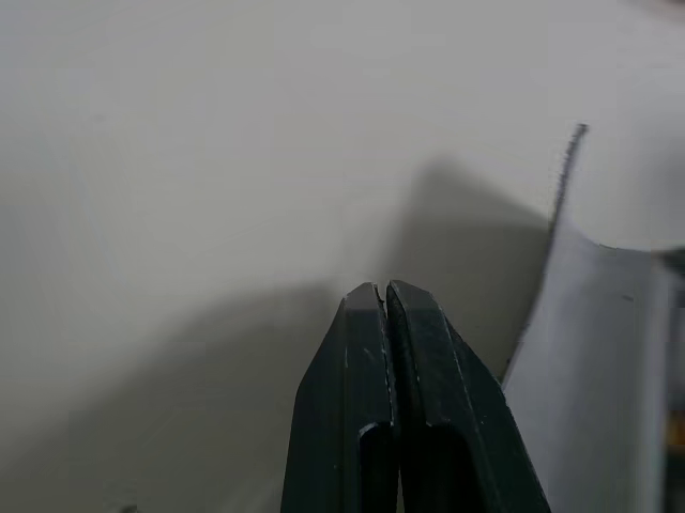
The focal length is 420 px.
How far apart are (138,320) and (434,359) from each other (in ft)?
0.220

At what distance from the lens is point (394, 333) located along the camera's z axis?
0.247 ft

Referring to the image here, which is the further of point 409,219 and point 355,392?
point 409,219

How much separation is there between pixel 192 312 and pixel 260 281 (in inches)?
0.71

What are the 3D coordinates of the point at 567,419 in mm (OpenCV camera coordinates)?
(54, 39, 100)

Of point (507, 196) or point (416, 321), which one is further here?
point (507, 196)

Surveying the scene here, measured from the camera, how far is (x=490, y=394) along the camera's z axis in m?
0.063

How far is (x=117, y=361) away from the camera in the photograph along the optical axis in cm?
9.0

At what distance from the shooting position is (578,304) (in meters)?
0.121

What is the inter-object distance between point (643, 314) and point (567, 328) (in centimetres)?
2.4

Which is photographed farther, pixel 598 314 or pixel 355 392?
pixel 598 314

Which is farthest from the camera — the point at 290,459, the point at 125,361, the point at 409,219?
the point at 409,219

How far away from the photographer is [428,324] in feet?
0.240

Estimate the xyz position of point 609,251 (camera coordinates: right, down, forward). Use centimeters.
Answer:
(8.6, -0.2, 13.5)

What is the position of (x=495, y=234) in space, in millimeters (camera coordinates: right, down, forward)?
(47, -7, 131)

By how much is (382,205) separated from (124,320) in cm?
7.5

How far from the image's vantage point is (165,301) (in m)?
0.098

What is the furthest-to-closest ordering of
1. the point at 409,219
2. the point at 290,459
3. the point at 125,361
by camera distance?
the point at 409,219, the point at 125,361, the point at 290,459

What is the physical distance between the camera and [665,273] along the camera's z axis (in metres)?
0.125

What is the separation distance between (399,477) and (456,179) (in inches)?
3.87

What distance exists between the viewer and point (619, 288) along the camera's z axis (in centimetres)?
12.3

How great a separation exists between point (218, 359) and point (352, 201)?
5.8cm

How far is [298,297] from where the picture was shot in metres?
0.108
